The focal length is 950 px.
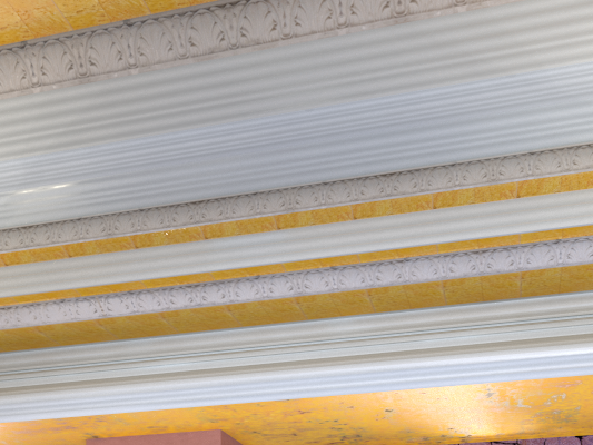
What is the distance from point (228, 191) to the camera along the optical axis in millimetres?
5648

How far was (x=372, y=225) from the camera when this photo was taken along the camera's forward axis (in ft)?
18.2

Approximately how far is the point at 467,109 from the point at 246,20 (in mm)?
1217

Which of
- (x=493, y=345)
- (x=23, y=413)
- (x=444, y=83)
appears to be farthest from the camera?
(x=23, y=413)

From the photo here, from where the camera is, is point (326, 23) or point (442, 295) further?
point (442, 295)

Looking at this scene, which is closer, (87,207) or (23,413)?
(87,207)

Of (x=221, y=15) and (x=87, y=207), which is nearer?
(x=221, y=15)

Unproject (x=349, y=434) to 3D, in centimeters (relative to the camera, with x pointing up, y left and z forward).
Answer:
(-153, -40, 688)

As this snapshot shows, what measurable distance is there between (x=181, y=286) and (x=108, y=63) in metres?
1.33

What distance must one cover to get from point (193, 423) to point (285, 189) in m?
1.86

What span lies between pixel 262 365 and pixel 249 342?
1.15ft

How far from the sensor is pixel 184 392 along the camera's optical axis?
19.7 feet

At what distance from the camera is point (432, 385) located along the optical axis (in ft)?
18.8

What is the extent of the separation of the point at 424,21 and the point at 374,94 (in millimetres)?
398

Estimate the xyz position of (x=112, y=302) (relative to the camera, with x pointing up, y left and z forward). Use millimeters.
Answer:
(-484, 1147, 5974)

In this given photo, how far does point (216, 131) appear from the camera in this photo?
5.38 m

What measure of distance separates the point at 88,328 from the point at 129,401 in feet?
1.85

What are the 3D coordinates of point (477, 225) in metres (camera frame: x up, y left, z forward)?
(-0.03, -0.98, 5.40)

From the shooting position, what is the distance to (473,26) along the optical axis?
5024 millimetres

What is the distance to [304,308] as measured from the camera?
603 centimetres

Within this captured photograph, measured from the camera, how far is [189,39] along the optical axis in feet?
17.3

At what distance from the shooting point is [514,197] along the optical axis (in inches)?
212

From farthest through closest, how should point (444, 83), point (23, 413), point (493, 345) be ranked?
point (23, 413)
point (493, 345)
point (444, 83)
